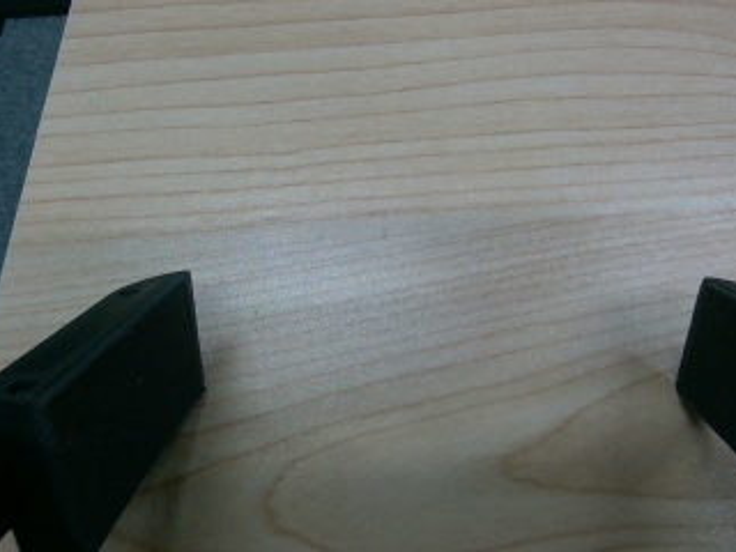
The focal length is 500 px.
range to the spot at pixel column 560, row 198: 11.4 centimetres.
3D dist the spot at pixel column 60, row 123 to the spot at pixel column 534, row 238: 12.0 centimetres.
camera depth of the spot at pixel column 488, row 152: 12.0 centimetres.
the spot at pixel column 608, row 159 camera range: 11.8 centimetres.
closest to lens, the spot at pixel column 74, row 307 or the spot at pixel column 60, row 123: The spot at pixel column 74, row 307.
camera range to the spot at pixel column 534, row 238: 10.9 centimetres.
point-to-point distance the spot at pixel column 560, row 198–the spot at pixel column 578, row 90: 3.5 centimetres.
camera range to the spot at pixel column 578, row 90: 12.7 centimetres.
